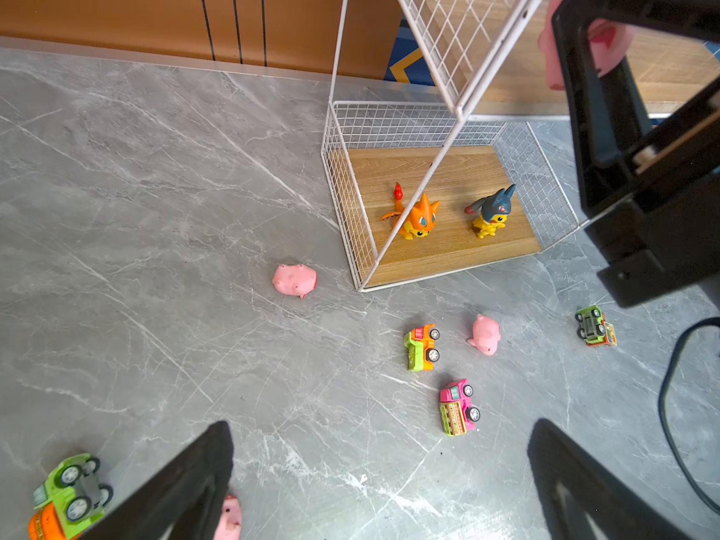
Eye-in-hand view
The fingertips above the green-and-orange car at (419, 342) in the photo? no
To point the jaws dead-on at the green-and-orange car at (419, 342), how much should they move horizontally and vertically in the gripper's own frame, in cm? 4.3 centimeters right, 13.2 centimeters down
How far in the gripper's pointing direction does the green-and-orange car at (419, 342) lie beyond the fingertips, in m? 0.199 meters
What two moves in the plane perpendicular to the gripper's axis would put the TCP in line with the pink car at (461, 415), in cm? 8.5 centimeters right, 18.4 centimeters down
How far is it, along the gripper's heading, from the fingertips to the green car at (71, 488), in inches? 2.6 inches
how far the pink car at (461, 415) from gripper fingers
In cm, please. 25.5 centimeters
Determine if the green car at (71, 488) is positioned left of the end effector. yes
